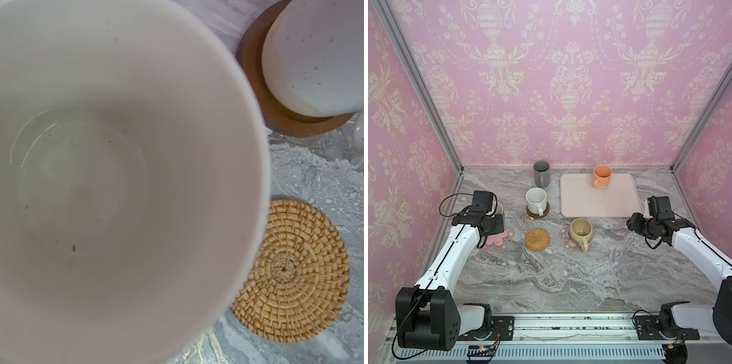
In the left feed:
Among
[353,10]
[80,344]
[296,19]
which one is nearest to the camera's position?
[80,344]

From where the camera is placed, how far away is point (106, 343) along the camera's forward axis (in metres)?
0.06

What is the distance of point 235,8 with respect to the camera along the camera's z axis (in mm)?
256

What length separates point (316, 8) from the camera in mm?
186

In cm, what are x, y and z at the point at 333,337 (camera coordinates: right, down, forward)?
(11.8, 12.1, 27.6)

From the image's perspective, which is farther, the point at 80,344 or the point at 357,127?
the point at 357,127

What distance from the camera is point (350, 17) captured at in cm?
16.9

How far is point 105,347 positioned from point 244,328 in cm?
21.4

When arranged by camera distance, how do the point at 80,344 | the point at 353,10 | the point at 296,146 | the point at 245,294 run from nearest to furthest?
1. the point at 80,344
2. the point at 353,10
3. the point at 245,294
4. the point at 296,146

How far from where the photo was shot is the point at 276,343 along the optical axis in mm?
260

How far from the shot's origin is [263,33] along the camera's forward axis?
0.816ft

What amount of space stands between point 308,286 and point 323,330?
0.132 feet

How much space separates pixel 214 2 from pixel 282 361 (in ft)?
0.94

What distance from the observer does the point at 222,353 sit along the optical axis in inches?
9.60

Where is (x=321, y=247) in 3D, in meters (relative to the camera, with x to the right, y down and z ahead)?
(0.108, 0.050, 0.269)

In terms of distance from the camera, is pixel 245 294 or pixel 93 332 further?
pixel 245 294

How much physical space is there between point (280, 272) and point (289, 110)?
0.12 m

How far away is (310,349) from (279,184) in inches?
5.13

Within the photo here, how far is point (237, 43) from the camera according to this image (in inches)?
10.07

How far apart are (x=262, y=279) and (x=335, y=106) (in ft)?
0.43

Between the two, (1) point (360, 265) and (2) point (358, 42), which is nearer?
(2) point (358, 42)

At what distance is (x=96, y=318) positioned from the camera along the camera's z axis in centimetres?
7.2

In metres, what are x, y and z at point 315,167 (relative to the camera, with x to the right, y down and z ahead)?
(0.107, -0.012, 0.276)
